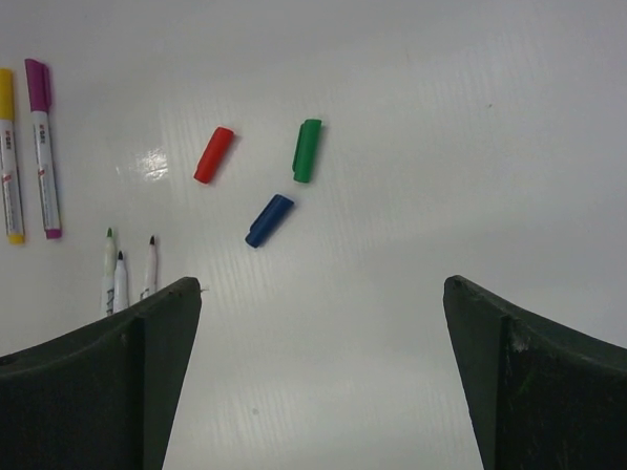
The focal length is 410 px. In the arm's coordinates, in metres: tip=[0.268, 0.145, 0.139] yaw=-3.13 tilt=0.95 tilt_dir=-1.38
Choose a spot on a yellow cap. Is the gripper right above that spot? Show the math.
Yellow cap: pixel (0, 79)
Spot straight below the gripper: (370, 273)
Gap right in the image ≈ -0.288 m
Gap up in the image ≈ 0.152 m
Image right, in the arm's axes = (cos(yaw), sin(yaw)) = (cos(-3.13), sin(-3.13)) = (-1.000, -0.012)
Image up, in the arm's axes = (-sin(yaw), cos(yaw)) = (0.012, -1.000)
Move = gap right × image right + gap up × image up = -0.288 × (-1.000, -0.012) + 0.152 × (0.012, -1.000) = (0.290, -0.149) m
Goal = tip + move = (0.268, 0.145) + (0.290, -0.149) = (0.558, -0.004) m
Length of the move = √(0.290² + (-0.149)²) = 0.326 m
Lined up (within 0.02 m)? 0.326 ≥ 0.02, so no
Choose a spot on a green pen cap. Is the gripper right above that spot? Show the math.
Green pen cap: pixel (309, 134)
Spot straight below the gripper: (370, 273)
Gap right in the image ≈ -0.037 m
Gap up in the image ≈ 0.090 m
Image right, in the arm's axes = (cos(yaw), sin(yaw)) = (cos(-3.13), sin(-3.13)) = (-1.000, -0.012)
Image up, in the arm's axes = (-sin(yaw), cos(yaw)) = (0.012, -1.000)
Move = gap right × image right + gap up × image up = -0.037 × (-1.000, -0.012) + 0.090 × (0.012, -1.000) = (0.038, -0.090) m
Goal = tip + move = (0.268, 0.145) + (0.038, -0.090) = (0.306, 0.055) m
Length of the move = √(0.038² + (-0.090)²) = 0.098 m
Lined up (within 0.02 m)? 0.098 ≥ 0.02, so no
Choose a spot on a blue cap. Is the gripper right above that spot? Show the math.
Blue cap: pixel (273, 213)
Spot straight below the gripper: (370, 273)
Gap right in the image ≈ -0.063 m
Gap up in the image ≈ 0.040 m
Image right, in the arm's axes = (cos(yaw), sin(yaw)) = (cos(-3.13), sin(-3.13)) = (-1.000, -0.012)
Image up, in the arm's axes = (-sin(yaw), cos(yaw)) = (0.012, -1.000)
Move = gap right × image right + gap up × image up = -0.063 × (-1.000, -0.012) + 0.040 × (0.012, -1.000) = (0.063, -0.039) m
Goal = tip + move = (0.268, 0.145) + (0.063, -0.039) = (0.331, 0.106) m
Length of the move = √(0.063² + (-0.039)²) = 0.074 m
Lined up (within 0.02 m)? 0.074 ≥ 0.02, so no
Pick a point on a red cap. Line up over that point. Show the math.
Red cap: pixel (213, 155)
Spot straight below the gripper: (370, 273)
Gap right in the image ≈ -0.106 m
Gap up in the image ≈ 0.081 m
Image right, in the arm's axes = (cos(yaw), sin(yaw)) = (cos(-3.13), sin(-3.13)) = (-1.000, -0.012)
Image up, in the arm's axes = (-sin(yaw), cos(yaw)) = (0.012, -1.000)
Move = gap right × image right + gap up × image up = -0.106 × (-1.000, -0.012) + 0.081 × (0.012, -1.000) = (0.107, -0.080) m
Goal = tip + move = (0.268, 0.145) + (0.107, -0.080) = (0.375, 0.065) m
Length of the move = √(0.107² + (-0.080)²) = 0.134 m
Lined up already (within 0.02 m)? 0.134 ≥ 0.02, so no
